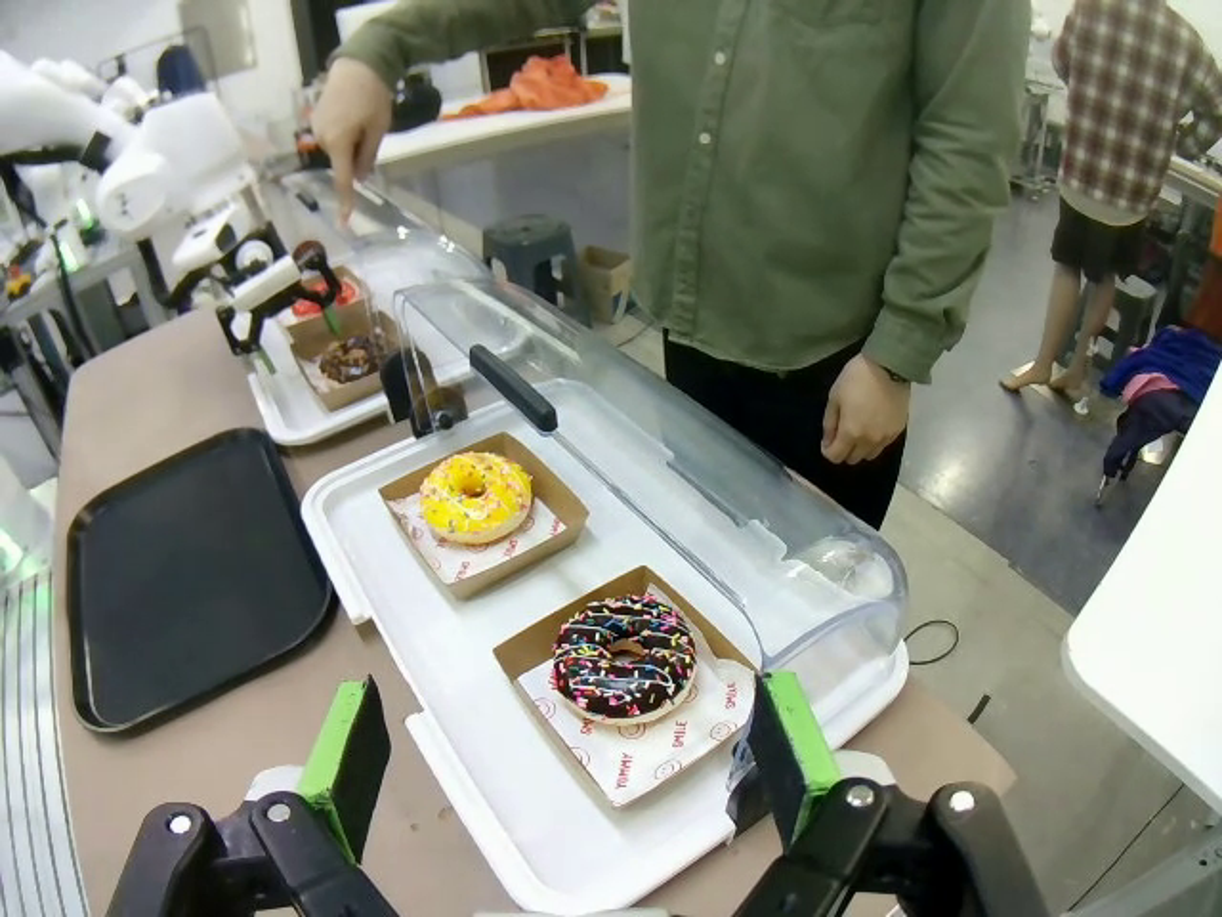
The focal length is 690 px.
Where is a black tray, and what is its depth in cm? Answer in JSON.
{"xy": [197, 577], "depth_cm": 54.8}
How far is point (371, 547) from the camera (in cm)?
56.5
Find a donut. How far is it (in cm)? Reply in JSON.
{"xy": [613, 686], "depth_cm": 41.6}
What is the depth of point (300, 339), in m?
0.831
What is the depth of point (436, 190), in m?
3.387
